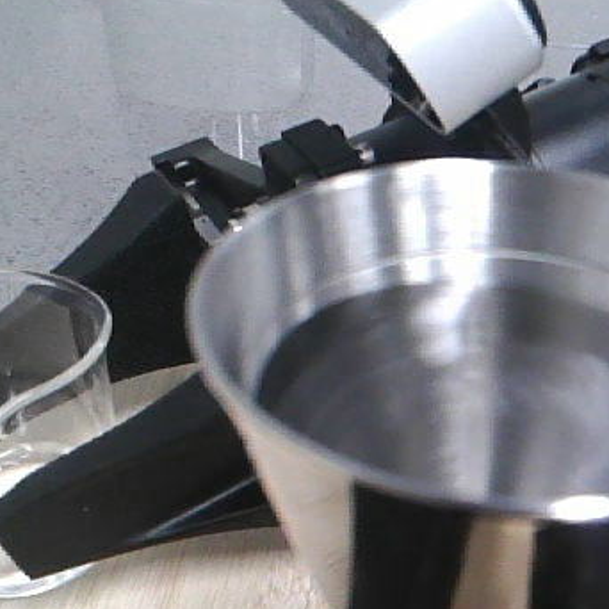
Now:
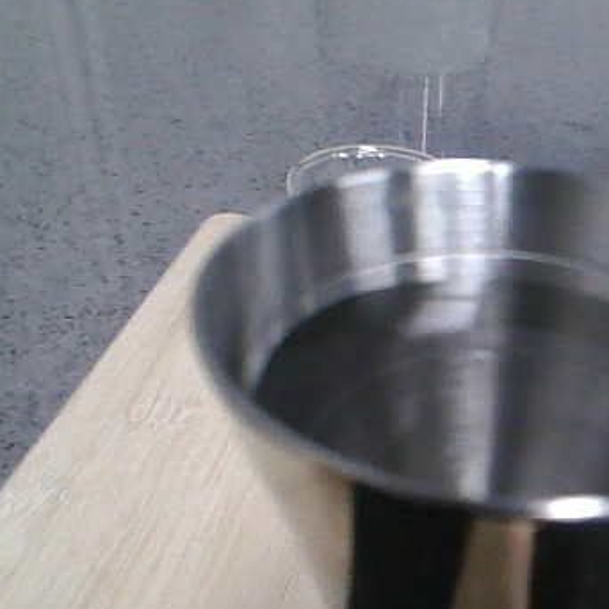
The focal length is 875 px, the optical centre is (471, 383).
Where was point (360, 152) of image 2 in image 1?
hidden
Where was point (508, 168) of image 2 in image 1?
moved
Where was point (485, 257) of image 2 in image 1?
moved
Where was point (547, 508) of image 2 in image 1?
moved
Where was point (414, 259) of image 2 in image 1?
moved
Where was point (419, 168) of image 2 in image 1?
moved
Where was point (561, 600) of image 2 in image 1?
on the gripper
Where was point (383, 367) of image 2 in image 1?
moved
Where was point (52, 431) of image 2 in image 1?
out of view
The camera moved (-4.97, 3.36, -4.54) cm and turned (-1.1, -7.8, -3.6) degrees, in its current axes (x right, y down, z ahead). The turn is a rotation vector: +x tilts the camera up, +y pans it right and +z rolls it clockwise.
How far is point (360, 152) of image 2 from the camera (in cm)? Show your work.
Match in image 1: hidden, so can't triangulate
Depth by eye ≈ 42.9 cm
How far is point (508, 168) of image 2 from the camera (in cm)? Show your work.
Match in image 1: it moved, so can't triangulate
Depth by eye ≈ 10.5 cm
